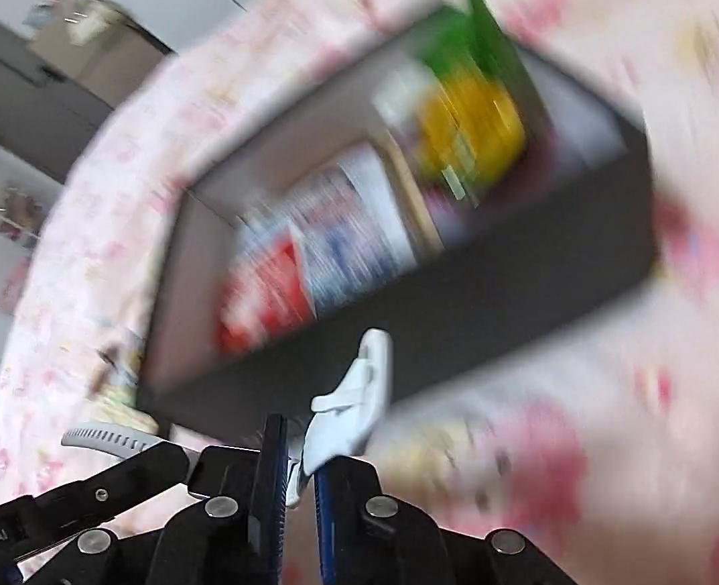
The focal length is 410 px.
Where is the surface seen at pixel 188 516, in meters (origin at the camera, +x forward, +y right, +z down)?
(0.067, -0.032, 0.044)

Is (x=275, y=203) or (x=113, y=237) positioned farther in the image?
(x=113, y=237)

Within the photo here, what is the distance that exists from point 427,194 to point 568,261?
4.89 inches

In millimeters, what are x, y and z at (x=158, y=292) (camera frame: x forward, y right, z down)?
(254, -134, -1)

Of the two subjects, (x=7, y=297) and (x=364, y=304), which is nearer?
(x=364, y=304)

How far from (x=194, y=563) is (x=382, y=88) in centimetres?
32.9

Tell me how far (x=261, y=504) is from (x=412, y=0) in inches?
21.19

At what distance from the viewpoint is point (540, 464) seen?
155 mm

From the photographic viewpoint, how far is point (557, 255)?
14.0cm

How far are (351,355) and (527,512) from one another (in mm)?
103

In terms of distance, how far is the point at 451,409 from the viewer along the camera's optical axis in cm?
20.1

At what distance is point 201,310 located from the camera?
283 millimetres

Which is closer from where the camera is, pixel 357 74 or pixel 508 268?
pixel 508 268

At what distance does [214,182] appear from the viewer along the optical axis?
0.35 meters

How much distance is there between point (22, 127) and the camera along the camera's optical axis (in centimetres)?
186.6

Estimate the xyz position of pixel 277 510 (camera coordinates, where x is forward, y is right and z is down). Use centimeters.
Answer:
(7.7, -1.6, 4.6)

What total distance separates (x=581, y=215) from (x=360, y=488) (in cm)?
11.1

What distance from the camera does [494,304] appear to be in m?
0.16

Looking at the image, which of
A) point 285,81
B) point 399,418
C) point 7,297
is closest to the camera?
point 399,418

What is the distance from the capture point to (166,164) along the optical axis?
62.6 cm

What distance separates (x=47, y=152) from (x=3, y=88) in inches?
23.03

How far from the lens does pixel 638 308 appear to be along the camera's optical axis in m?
0.17

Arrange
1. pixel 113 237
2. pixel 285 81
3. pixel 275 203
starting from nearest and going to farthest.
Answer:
1. pixel 275 203
2. pixel 285 81
3. pixel 113 237
